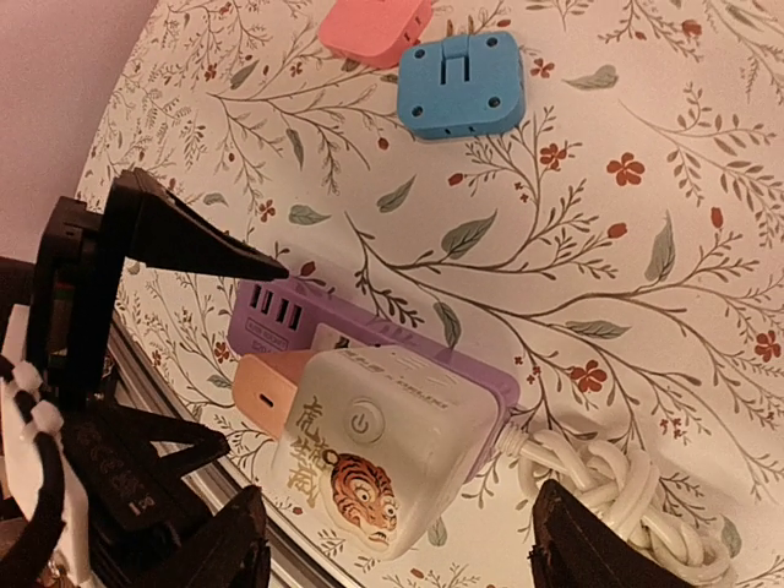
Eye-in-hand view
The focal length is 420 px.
- Is 110 mm more than the distance from the fingertips to the purple power strip?
- no
- Give the fingertip-relative position of the blue plug, gripper frame. Report lengths in millimeters.
- 33 mm to the right, 102 mm up and 151 mm forward
- Tell me whether the jaws would still fall short of the pink adapter once pushed 89 mm along their axis.
- yes
- What is the vertical displacement of the pink adapter from the gripper axis in the end effector's frame, in millimeters?
- 137 mm up
